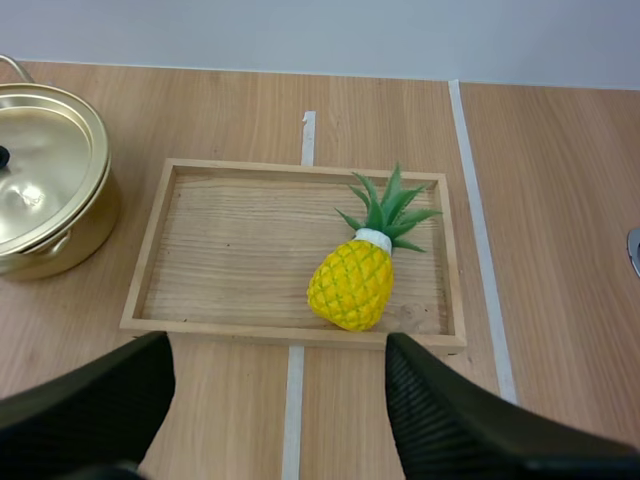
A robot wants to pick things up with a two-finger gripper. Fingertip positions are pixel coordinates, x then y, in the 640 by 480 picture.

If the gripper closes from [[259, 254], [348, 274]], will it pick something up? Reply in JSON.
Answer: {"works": false, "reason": "finger_hits_object"}

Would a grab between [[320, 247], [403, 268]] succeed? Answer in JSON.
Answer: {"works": true}

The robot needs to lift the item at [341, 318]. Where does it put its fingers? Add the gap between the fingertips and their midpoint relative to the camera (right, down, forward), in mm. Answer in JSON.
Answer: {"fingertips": [[328, 239], [404, 265]], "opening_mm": 63, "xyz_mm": [34, 8, 308]}

